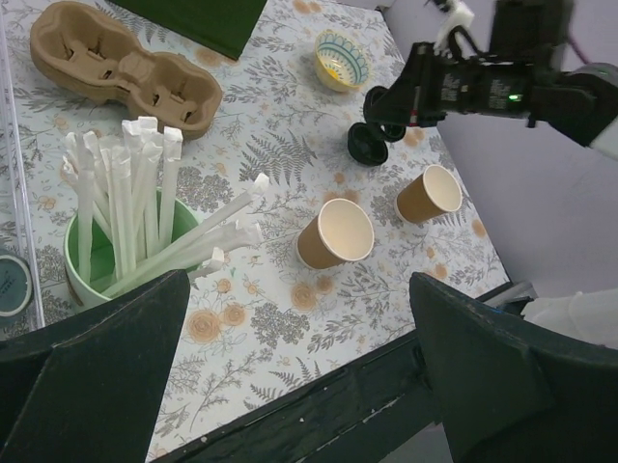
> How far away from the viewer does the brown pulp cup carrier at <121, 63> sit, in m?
0.454 metres.
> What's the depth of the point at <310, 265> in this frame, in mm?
551 millimetres.
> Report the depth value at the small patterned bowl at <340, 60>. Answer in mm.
737 millimetres.
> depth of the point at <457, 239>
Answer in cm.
75.0 centimetres.
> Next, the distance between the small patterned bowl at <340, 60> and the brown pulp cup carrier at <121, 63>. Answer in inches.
16.9 inches.
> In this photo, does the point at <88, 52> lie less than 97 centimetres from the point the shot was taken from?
Yes.
